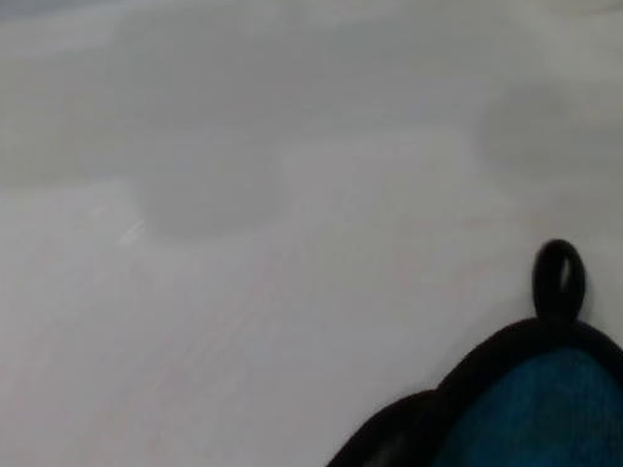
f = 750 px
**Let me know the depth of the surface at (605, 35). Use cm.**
25.1 cm

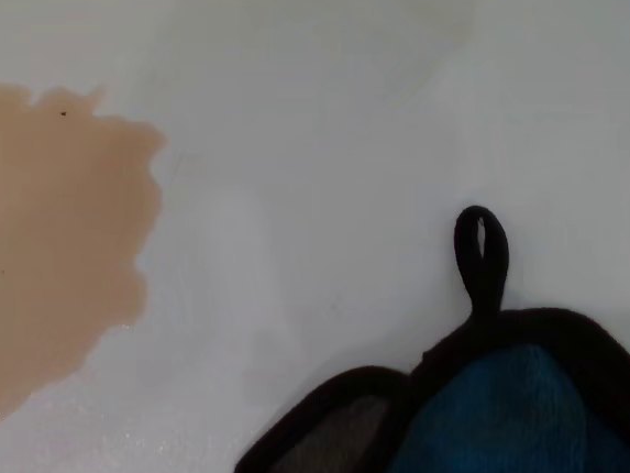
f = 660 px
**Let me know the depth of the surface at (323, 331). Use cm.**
21.1 cm

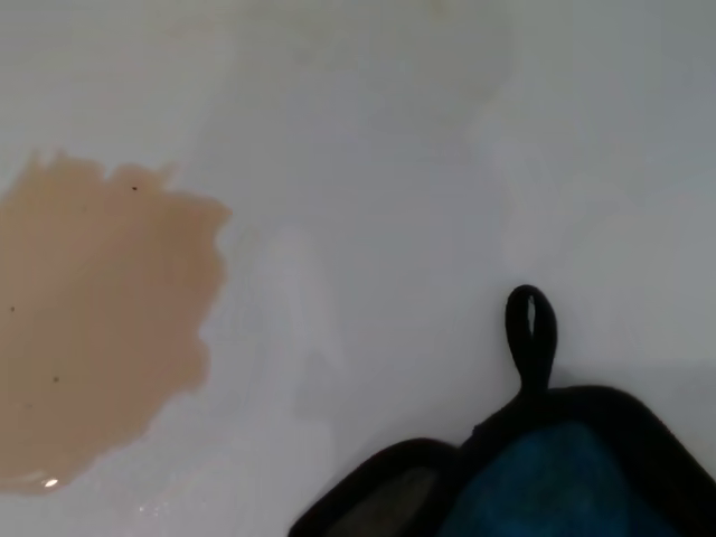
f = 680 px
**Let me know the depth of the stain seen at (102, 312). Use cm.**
23.1 cm

